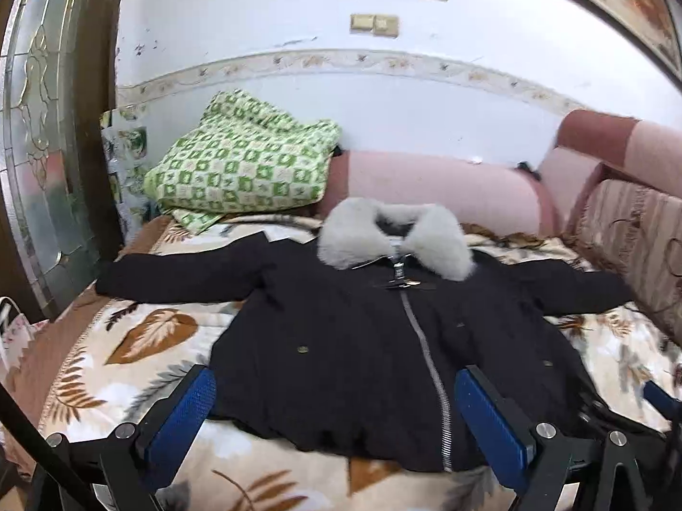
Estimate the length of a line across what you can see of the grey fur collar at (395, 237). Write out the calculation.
Physical span ~ 33.5 cm
Opposite edges: (321, 230), (467, 244)
Span in the image = sqrt((467 - 321)**2 + (244 - 230)**2) = 147 px
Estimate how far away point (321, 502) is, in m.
0.231
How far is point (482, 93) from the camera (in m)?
0.840
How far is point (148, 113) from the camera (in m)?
0.841
